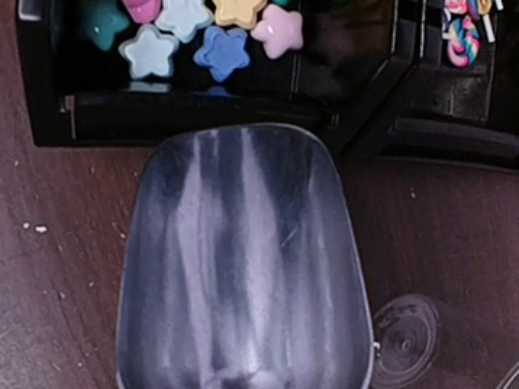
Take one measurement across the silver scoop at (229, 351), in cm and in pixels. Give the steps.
Physical size ≈ 5.6 cm
Endpoints: (119, 356), (371, 346)
Size in the image = √((371 - 119)² + (356 - 346)²) = 252 px
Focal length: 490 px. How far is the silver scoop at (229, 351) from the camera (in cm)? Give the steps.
Distance from the camera = focal length × physical size / size in the image = 490 × 5.6 / 252 = 10.9 cm
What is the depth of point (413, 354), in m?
0.260
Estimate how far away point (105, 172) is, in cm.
21.9
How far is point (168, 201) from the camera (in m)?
0.126
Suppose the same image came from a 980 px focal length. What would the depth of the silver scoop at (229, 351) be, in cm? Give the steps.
Distance from the camera = focal length × physical size / size in the image = 980 × 5.6 / 252 = 21.8 cm
